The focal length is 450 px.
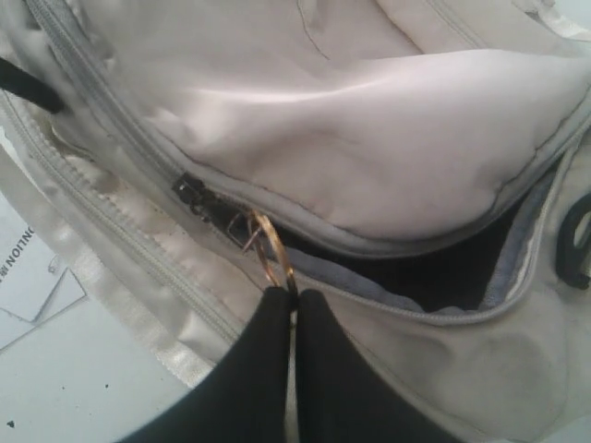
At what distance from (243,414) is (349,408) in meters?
0.016

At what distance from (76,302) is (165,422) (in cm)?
26.5

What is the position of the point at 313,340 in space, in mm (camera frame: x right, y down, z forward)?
(4, 27, 90)

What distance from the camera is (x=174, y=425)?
0.061 m

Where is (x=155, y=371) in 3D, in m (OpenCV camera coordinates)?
(-0.089, 0.108, 0.292)

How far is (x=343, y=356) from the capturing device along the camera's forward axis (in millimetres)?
85

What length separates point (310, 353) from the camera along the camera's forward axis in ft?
0.283

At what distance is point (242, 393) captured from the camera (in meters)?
0.071

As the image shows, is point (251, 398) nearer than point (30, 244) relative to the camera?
Yes

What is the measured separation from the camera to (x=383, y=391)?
75 millimetres

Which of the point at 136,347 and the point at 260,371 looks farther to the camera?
the point at 136,347

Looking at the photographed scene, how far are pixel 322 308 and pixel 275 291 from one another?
1.4 centimetres

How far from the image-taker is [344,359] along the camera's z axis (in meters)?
0.084

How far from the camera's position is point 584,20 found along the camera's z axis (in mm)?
416

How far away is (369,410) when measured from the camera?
6.8cm

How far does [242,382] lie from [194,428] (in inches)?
0.58

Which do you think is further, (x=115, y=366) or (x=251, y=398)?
(x=115, y=366)
